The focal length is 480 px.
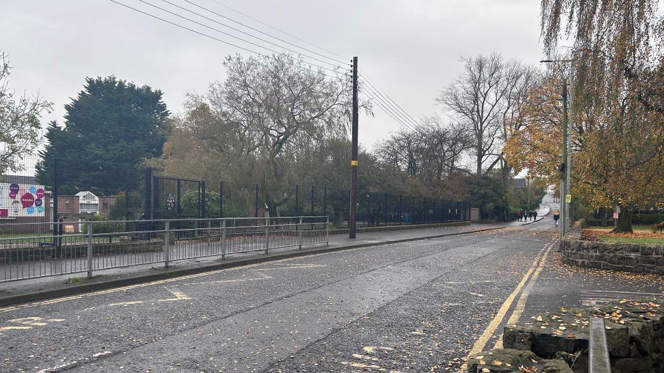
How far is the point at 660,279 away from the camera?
37.2ft

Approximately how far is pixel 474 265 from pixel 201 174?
15.9m

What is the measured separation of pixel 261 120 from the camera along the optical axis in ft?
86.7

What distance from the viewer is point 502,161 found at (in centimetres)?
6209

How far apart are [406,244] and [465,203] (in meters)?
33.0

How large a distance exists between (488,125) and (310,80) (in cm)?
3598

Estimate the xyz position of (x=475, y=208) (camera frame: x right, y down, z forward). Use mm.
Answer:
(18021, 2730, 60662)

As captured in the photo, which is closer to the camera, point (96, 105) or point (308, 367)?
point (308, 367)

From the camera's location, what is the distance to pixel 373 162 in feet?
117

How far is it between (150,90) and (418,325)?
56335 mm

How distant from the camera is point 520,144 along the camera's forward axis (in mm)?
33983

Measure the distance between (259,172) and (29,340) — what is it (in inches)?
786

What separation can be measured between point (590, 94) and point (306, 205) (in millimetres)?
18323

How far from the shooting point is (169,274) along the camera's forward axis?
1101 centimetres

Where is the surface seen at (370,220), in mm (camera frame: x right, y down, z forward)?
(2635, 2312, 32973)

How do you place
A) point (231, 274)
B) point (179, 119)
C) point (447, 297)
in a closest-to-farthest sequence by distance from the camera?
point (447, 297) → point (231, 274) → point (179, 119)

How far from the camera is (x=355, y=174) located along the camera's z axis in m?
23.1

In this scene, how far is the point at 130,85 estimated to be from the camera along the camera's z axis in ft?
182

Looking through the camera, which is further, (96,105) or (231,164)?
(96,105)

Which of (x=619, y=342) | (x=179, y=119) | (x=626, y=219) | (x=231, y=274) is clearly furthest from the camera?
(x=179, y=119)

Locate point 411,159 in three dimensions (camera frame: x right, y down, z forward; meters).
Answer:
(8.26, -2.82, 50.16)

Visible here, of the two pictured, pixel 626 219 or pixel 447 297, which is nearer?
pixel 447 297

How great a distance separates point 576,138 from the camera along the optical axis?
3058 centimetres
